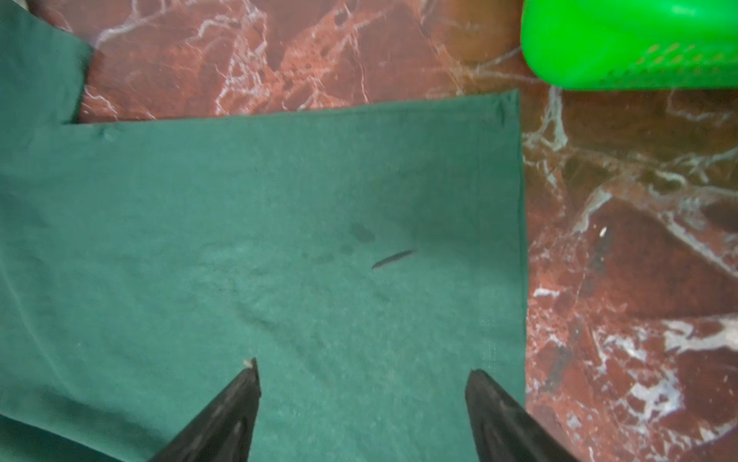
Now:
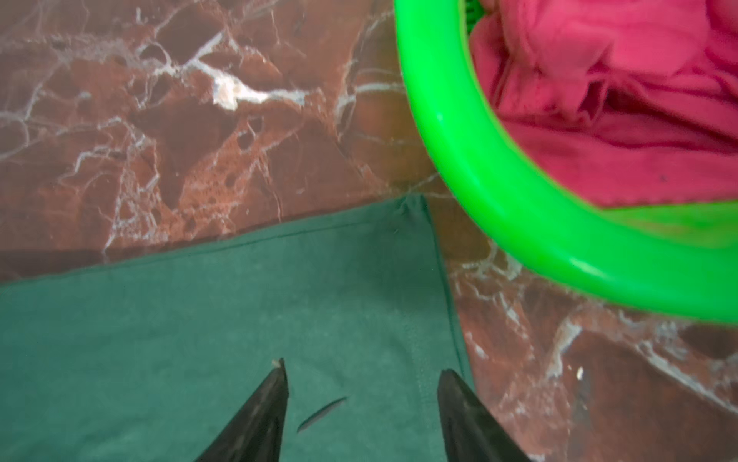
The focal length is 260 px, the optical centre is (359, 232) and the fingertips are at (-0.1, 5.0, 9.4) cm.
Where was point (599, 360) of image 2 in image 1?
[622, 223]
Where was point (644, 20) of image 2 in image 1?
out of view
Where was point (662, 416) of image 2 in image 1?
[669, 273]
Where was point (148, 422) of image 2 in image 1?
[256, 241]
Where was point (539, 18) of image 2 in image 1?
out of view
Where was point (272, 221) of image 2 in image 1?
[356, 88]
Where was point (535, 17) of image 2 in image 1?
out of view
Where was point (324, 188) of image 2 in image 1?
[403, 62]
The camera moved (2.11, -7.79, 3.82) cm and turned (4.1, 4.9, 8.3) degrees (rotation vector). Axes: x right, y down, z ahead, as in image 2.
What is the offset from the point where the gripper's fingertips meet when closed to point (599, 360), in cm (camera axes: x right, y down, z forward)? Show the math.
Same point in image 1: (622, 223)
Lens distortion: small
With the camera's turn undone = (622, 223) rotated by (-4.1, -4.9, -8.3) degrees = (577, 208)
Shift in y = 208 − 360 = -152 px
Pixels from centre = 208 − 232 = -24 px
Depth = (focal length × move down − pixels from centre × move ahead) ÷ shift = (260 × (-7.79) − (-24) × 3.82) ÷ (-152) = (-2025.4 − (-91.68)) ÷ (-152) = -1933.72 ÷ (-152) = 12.7 cm
Right of the camera ≈ 11.8 cm
Down from the camera ≈ 5.9 cm
Offset = (right, down, depth) − fingertips = (11.8, 5.9, 12.7) − (-0.1, 5.0, 9.4) = (11.9, 0.9, 3.3) cm
Between the fingers? no
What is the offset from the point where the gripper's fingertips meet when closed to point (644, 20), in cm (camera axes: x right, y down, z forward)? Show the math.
Same point in image 1: out of view, so can't triangulate
Depth by eye ≈ 10.4 cm
Right of the camera ≈ 11.4 cm
Down from the camera ≈ -7.9 cm
Offset = (right, down, depth) − fingertips = (11.4, -7.9, 10.4) − (-0.1, 5.0, 9.4) = (11.5, -12.9, 1.0) cm
Between the fingers? no
